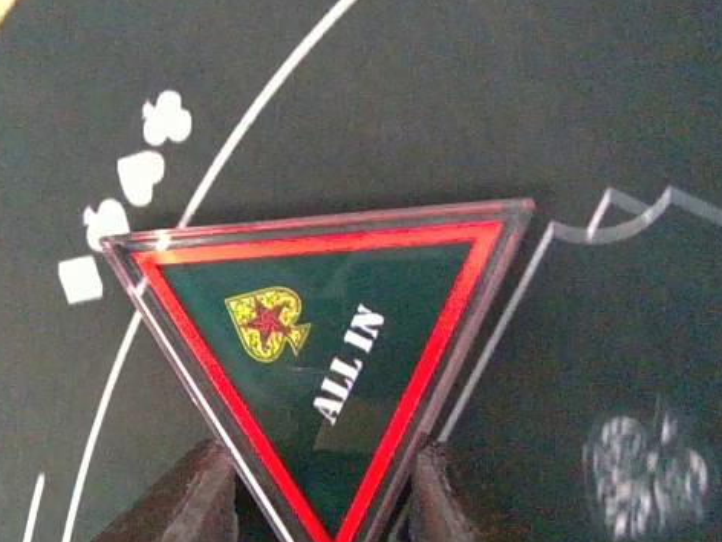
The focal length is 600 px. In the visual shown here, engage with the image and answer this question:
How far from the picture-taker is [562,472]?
0.097 m

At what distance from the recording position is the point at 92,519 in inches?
3.90

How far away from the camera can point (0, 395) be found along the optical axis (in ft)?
0.334

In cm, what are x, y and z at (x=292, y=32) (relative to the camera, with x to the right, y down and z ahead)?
(-1.2, -4.3, 10.6)

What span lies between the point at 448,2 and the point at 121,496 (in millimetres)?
102

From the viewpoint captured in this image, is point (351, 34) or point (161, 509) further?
point (351, 34)

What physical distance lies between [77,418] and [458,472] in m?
0.065

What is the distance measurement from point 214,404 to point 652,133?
0.084 m

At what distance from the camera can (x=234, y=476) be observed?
3.13 inches

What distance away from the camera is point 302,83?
0.344ft

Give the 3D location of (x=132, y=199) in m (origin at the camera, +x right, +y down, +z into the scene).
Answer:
(-0.041, -0.013, 0.104)

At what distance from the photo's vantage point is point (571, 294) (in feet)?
0.325

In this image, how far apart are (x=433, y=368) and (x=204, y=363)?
0.121ft

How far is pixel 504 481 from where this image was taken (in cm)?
9.7

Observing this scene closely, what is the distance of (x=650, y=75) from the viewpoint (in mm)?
102

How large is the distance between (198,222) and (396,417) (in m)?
0.047

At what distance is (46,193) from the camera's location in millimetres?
105

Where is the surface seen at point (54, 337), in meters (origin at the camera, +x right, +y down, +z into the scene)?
(-0.054, 0.012, 0.102)

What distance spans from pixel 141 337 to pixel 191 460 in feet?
0.088

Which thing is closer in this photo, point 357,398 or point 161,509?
point 161,509

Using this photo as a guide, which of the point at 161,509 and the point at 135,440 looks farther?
the point at 135,440
